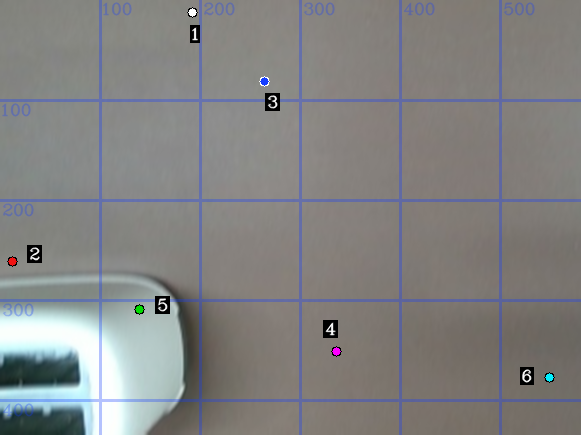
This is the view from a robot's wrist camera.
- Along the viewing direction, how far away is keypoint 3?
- 0.621 meters, roughly.
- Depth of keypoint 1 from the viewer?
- 0.625 meters or so.
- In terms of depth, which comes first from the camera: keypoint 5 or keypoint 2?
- Going with keypoint 5.
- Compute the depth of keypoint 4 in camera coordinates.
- Depth: 0.627 meters.
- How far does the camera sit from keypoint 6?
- About 0.605 meters from the camera.
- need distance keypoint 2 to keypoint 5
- Best guess: 0.167 meters.
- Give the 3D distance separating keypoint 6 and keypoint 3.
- roughly 0.387 meters
